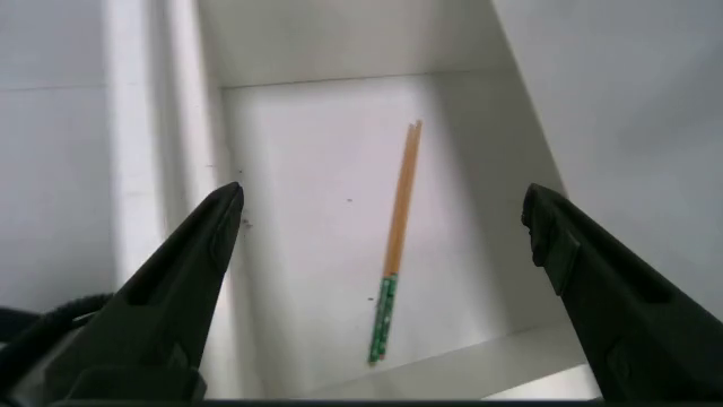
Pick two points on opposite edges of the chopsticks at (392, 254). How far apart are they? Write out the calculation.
Real span ≈ 21.7 cm
Edge pixels: (375, 363), (414, 124)
Span in pixels = sqrt((414 - 375)^2 + (363 - 124)^2) = 242 px
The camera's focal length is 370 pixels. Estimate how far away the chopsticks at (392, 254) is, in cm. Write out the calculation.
Distance from the camera = focal length * real span / span in pixels = 370 * 21.7 / 242 = 33.2 cm
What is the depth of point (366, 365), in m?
0.30
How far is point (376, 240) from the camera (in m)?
0.32
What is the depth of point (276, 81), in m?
0.35
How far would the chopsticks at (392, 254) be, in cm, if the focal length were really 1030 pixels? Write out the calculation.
Distance from the camera = focal length * real span / span in pixels = 1030 * 21.7 / 242 = 92.4 cm
